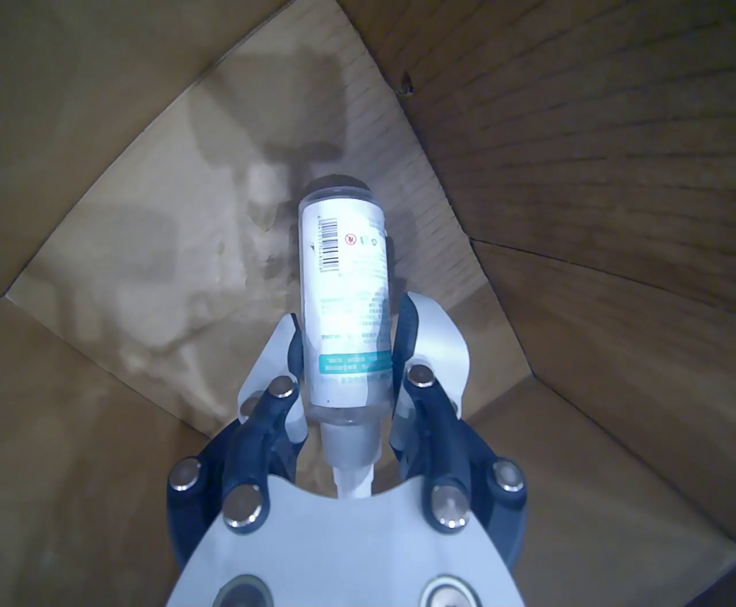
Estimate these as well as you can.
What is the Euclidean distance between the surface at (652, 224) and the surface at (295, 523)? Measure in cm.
14.0 cm

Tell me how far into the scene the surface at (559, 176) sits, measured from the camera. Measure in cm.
10.8 cm

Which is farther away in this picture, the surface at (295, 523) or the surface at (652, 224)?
the surface at (652, 224)

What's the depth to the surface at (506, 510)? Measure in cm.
6.8 cm

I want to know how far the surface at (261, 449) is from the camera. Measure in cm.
7.4 cm

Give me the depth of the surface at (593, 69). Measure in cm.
7.4 cm

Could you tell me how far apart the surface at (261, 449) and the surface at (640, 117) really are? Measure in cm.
14.1 cm

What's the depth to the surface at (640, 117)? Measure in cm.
7.1 cm

